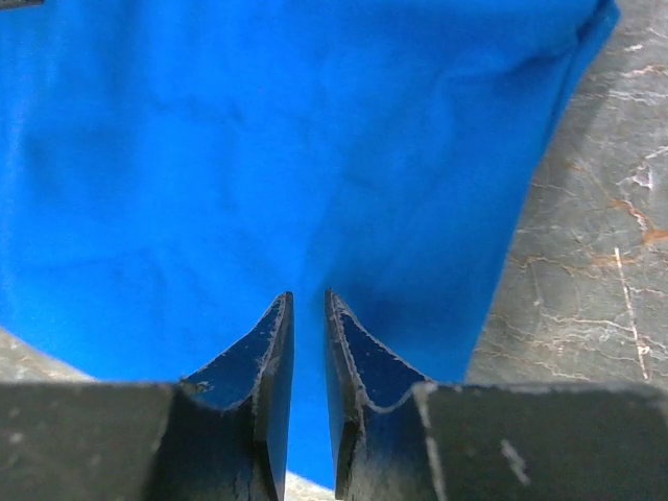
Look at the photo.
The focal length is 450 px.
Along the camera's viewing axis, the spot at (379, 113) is 16.1 cm out.
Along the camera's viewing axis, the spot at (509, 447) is 3.2 cm out.
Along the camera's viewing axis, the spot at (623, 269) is 15.9 cm out.
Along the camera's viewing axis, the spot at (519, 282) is 17.0 cm out.
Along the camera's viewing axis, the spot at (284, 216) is 17.5 cm out.
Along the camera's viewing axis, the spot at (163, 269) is 19.0 cm out.
